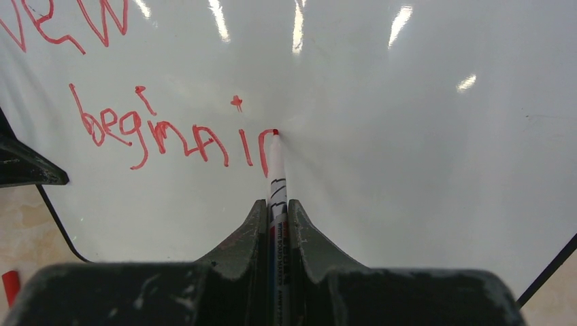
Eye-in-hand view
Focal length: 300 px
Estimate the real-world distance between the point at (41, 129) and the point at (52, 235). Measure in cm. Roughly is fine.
About 19 centimeters
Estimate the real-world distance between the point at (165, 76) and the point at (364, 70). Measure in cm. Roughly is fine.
About 11 centimeters
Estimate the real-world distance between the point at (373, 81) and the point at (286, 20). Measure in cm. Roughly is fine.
About 5 centimeters
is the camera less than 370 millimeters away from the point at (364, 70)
Yes
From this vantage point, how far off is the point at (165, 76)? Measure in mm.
About 174 millimeters
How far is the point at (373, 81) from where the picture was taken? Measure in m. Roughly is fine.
About 0.15 meters
